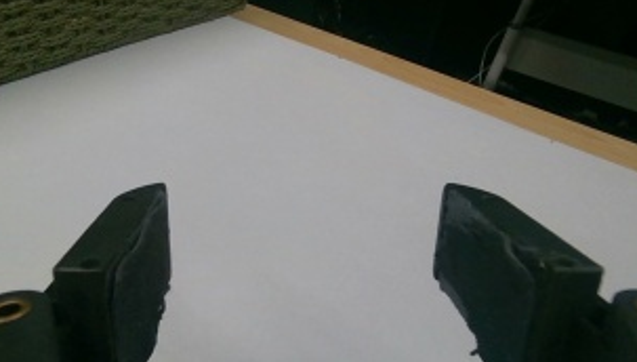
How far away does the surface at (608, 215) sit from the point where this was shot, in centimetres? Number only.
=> 32.3
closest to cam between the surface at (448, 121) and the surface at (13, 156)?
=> surface at (13, 156)
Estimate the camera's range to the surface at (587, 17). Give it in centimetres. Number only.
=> 153.0
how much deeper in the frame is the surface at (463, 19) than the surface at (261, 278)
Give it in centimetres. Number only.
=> 146.3
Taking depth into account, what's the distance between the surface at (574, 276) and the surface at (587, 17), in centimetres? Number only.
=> 174.3
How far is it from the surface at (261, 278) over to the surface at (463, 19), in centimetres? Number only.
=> 167.8
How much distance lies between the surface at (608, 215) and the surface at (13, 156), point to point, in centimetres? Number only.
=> 38.5
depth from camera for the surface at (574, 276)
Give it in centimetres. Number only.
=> 7.1
